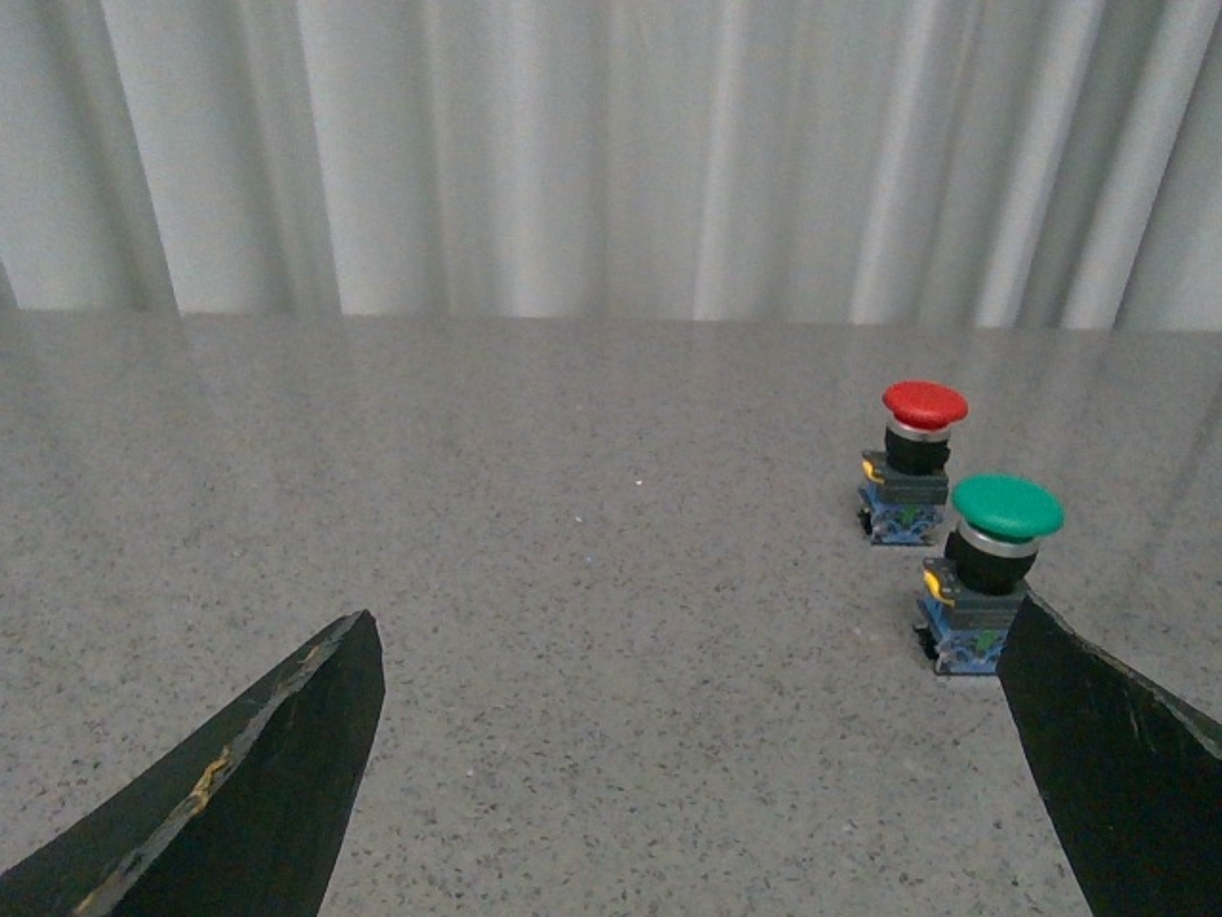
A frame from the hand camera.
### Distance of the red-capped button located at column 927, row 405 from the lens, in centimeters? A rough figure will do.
Around 35 centimeters

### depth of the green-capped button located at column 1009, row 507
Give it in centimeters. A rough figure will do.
Around 27 centimeters

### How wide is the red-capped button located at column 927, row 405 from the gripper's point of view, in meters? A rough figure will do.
Around 0.04 meters

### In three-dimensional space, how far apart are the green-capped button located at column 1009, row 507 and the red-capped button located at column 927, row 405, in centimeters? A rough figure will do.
Around 9 centimeters

